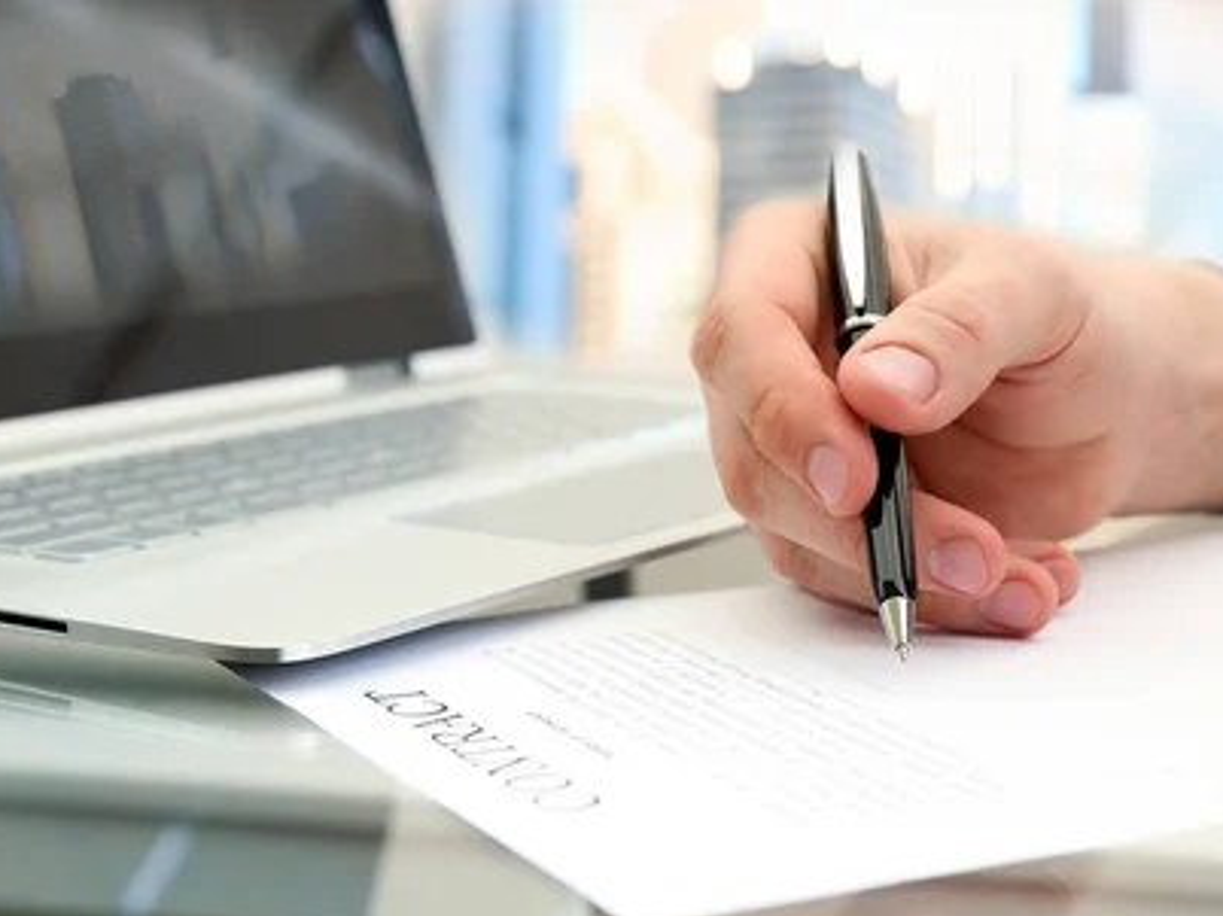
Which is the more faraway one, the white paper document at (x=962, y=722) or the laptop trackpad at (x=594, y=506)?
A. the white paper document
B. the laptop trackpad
B.

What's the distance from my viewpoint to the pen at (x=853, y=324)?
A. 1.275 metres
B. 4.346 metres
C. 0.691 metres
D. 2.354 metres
C.

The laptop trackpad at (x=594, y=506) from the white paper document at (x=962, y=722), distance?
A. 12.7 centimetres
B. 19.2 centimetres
B.

